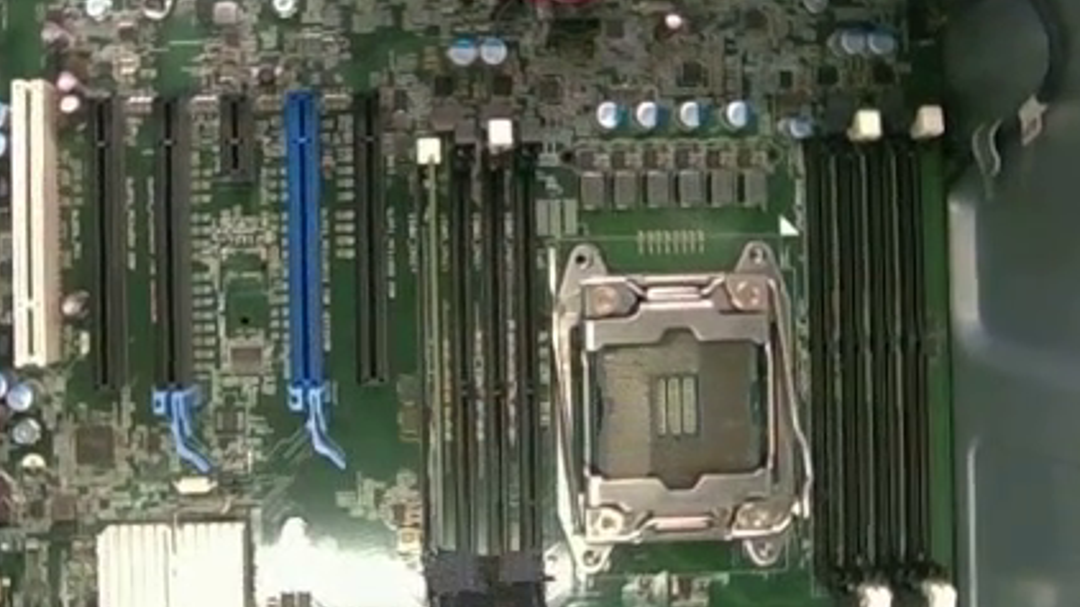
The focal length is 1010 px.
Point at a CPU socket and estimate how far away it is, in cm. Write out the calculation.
Location: (679, 428)
Opposite edges: (671, 274), (689, 540)
Apparent size = √((689 - 671)² + (540 - 274)²) = 267 px
Real size ≈ 8.5 cm
Distance = focal length × real size / apparent size = 1010 × 8.5 / 267 = 32.2 cm
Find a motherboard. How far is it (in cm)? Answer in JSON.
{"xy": [362, 272], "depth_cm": 31.5}
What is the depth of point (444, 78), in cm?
32.6
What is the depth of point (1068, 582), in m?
0.28
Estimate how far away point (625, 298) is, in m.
0.32
